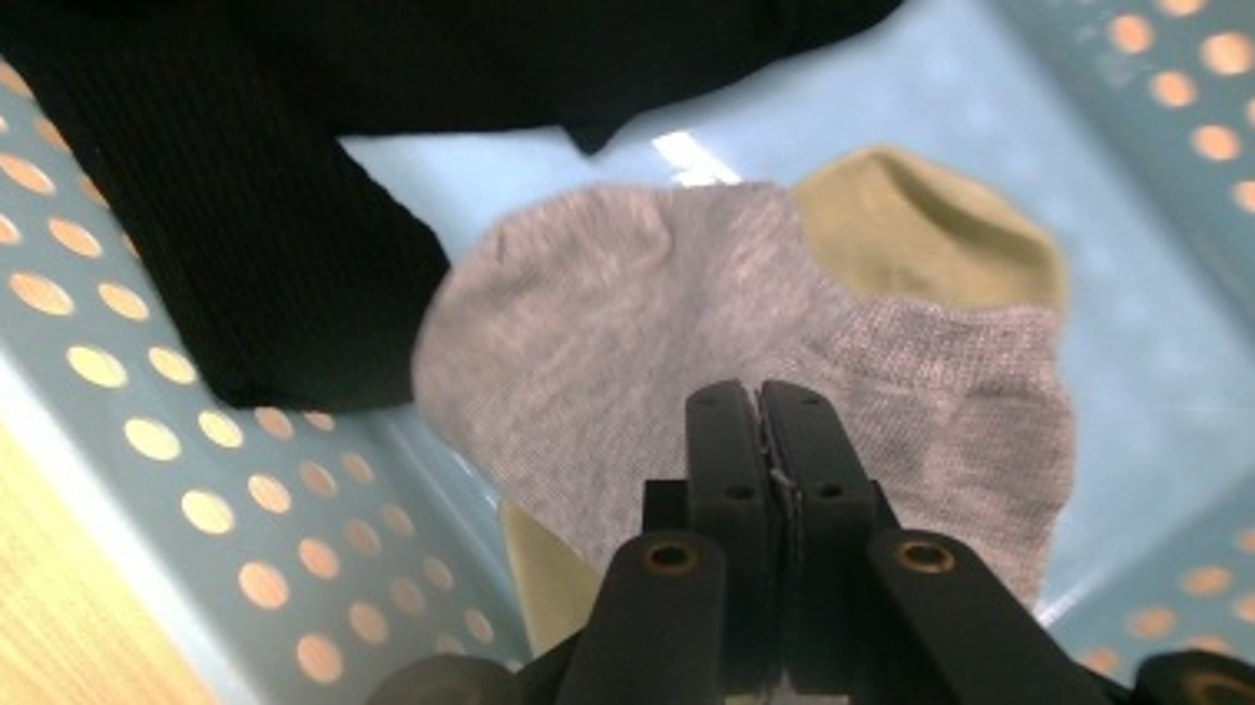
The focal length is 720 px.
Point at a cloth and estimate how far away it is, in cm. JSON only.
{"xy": [637, 292], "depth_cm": 16.8}
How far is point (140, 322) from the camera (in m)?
0.134
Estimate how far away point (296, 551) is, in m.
0.129
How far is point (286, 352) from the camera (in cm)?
15.2
